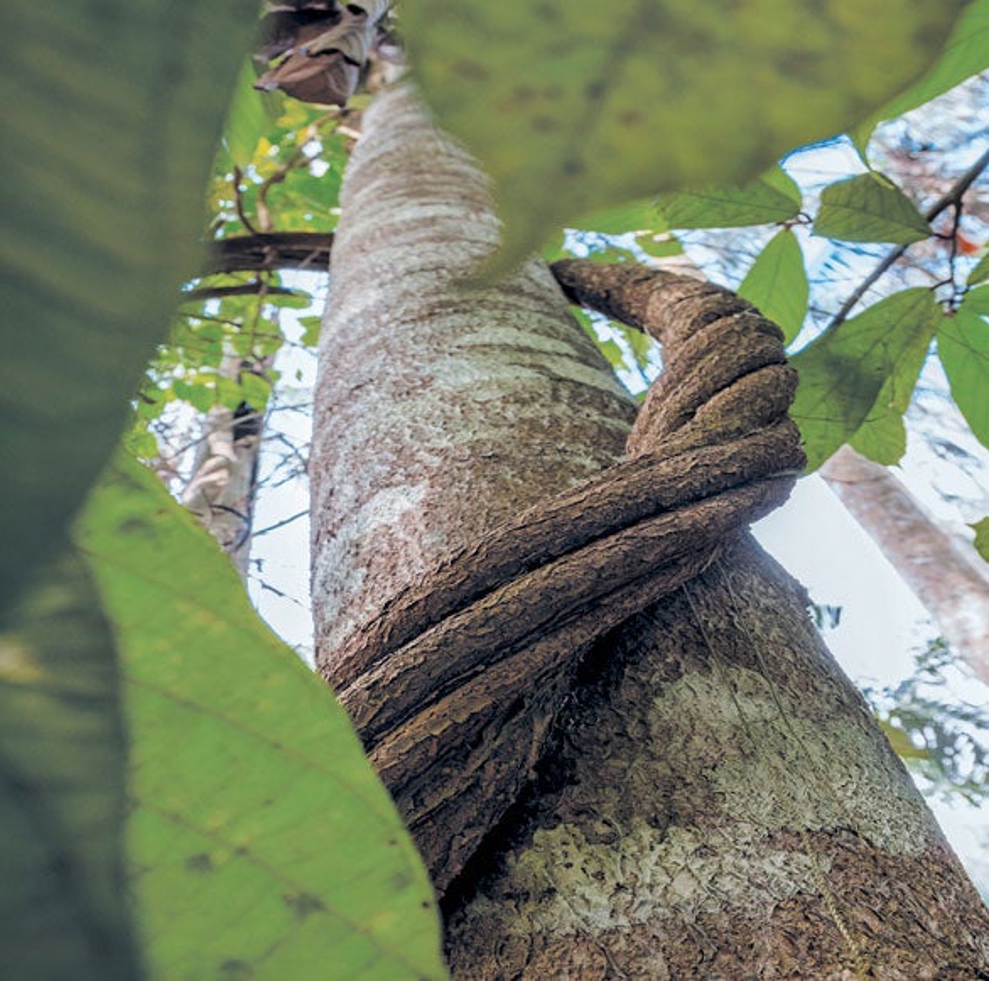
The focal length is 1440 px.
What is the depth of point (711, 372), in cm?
83.3
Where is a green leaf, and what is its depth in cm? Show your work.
Position in the image: (856, 368)
Edges: (802, 434), (922, 289)
Size in the image = √((922 - 802)² + (434 - 289)²) = 188 px
Physical size ≈ 14.0 cm
Depth = focal length · physical size / size in the image = 1440 · 14.0 / 188 = 107.2 cm
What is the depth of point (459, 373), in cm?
88.5
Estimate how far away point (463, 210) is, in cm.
109.1
